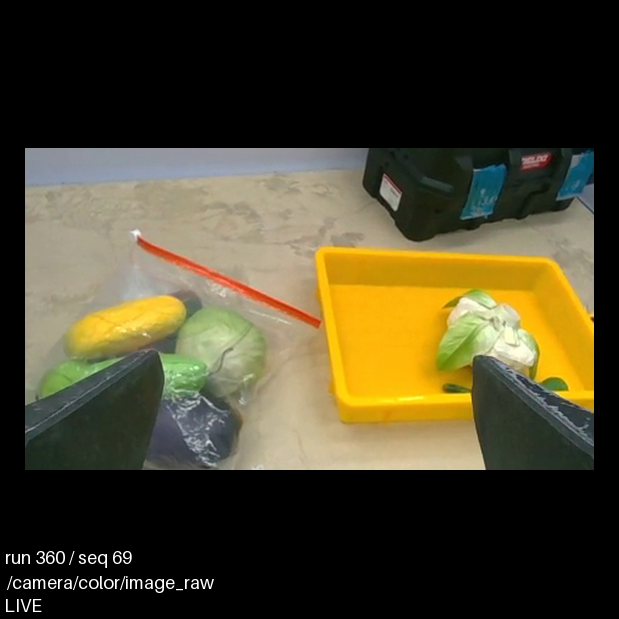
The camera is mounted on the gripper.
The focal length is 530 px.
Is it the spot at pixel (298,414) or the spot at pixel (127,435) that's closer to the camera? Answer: the spot at pixel (127,435)
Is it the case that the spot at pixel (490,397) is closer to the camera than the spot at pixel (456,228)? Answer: yes
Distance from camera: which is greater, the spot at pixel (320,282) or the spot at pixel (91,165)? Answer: the spot at pixel (91,165)
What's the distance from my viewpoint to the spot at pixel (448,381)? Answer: around 66.9 cm
